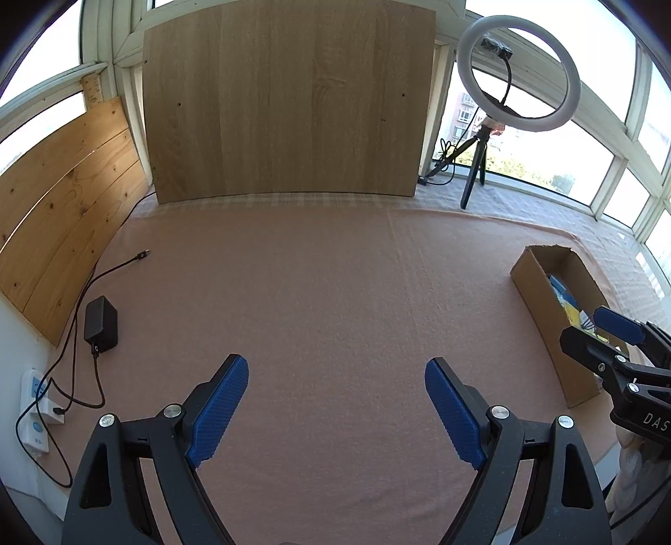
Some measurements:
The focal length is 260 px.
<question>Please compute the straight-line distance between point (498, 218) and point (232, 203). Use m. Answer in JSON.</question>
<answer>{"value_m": 0.562}</answer>
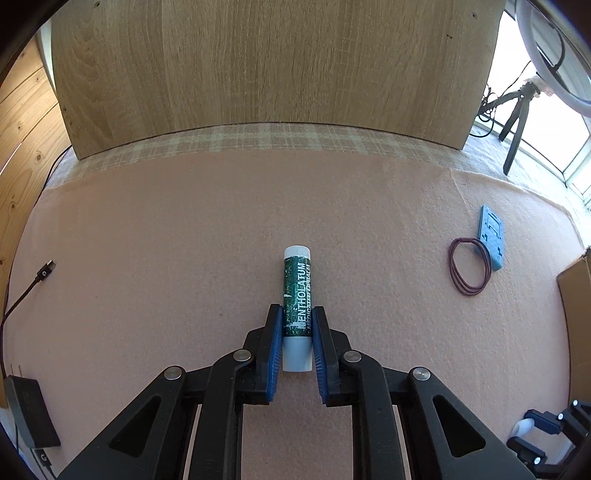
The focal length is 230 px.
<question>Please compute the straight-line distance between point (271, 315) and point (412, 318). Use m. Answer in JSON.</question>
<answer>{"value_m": 0.093}</answer>
